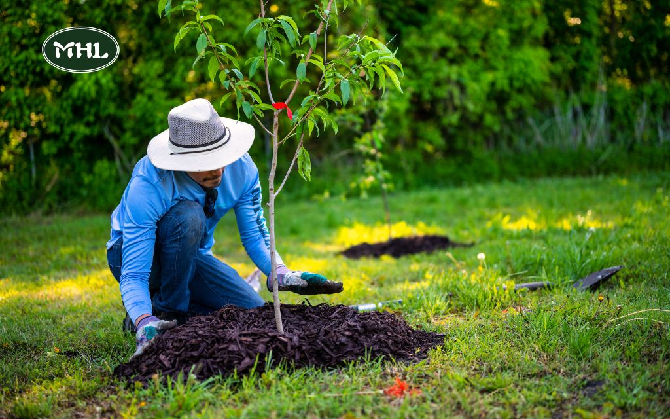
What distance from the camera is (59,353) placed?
295cm

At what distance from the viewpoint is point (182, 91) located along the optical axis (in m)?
8.36

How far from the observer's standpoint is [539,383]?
2.38m

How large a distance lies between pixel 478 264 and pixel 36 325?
3.18 meters

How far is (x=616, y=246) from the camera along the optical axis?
4.30 m

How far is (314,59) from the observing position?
2.49 metres

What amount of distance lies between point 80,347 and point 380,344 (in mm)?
1654

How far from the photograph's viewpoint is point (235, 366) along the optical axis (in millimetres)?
2457

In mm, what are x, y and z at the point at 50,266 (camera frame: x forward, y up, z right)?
(4957, -505, -2541)

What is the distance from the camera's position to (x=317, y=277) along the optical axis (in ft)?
9.23

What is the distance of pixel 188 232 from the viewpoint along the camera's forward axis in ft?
9.37

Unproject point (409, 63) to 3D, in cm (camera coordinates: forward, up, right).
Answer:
(1003, 264, 134)

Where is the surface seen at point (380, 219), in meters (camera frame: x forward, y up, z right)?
(7.16, -0.13, 0.59)

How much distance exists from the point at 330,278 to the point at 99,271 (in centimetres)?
205

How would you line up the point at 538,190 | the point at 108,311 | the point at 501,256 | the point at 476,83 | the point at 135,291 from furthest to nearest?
the point at 476,83, the point at 538,190, the point at 501,256, the point at 108,311, the point at 135,291

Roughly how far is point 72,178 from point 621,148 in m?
8.94

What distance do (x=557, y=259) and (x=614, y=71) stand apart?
8212 millimetres

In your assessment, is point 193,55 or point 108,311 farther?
point 193,55

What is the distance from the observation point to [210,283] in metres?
3.33

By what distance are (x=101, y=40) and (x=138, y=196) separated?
17.1 feet

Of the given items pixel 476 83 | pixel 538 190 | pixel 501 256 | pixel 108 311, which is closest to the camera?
pixel 108 311

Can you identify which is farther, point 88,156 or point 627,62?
point 627,62

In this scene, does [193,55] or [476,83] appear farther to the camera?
[476,83]
